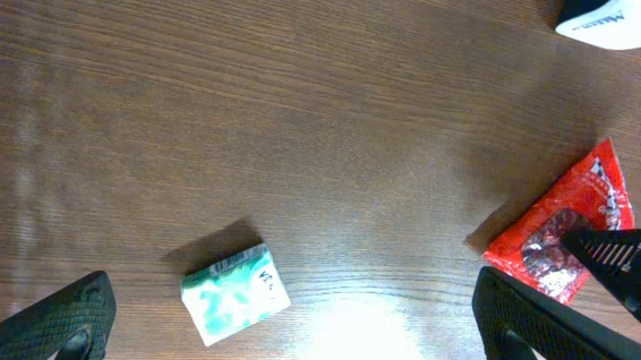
the red packet depth from viewpoint = 14 in
width of the green tissue pack = 3 in
the green tissue pack depth value = 11 in
